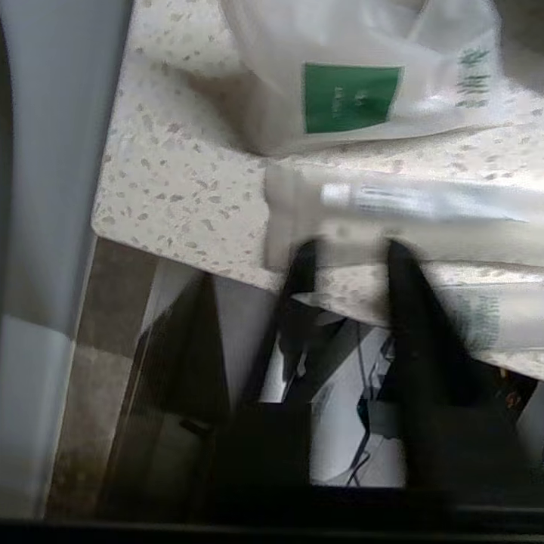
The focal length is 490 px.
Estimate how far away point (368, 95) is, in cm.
15.0
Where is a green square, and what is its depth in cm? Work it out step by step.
Position in the image: (350, 91)
Edge pixels: (304, 98), (394, 98)
Size in pixels = 394 − 304 = 90 px
Physical size ≈ 2.8 cm
Depth = focal length × physical size ÷ size in pixels = 490 × 2.8 ÷ 90 = 15.2 cm
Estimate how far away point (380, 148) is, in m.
0.183
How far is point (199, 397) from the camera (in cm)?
128.2
